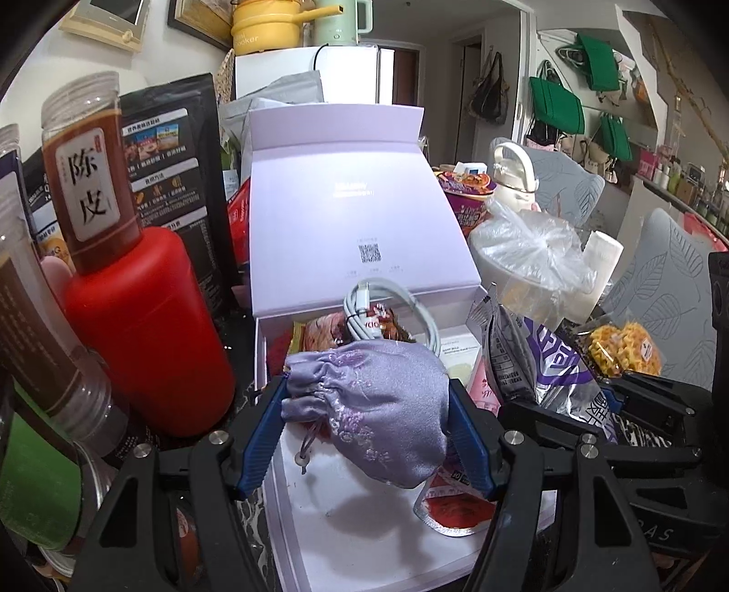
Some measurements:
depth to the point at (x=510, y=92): 131.3 cm
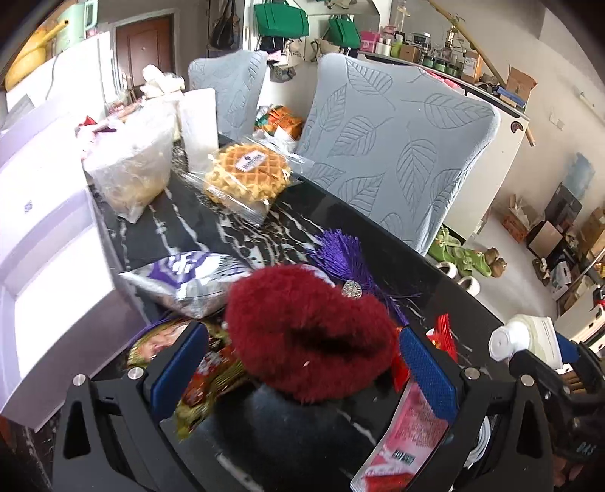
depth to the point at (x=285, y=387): 10.9 cm
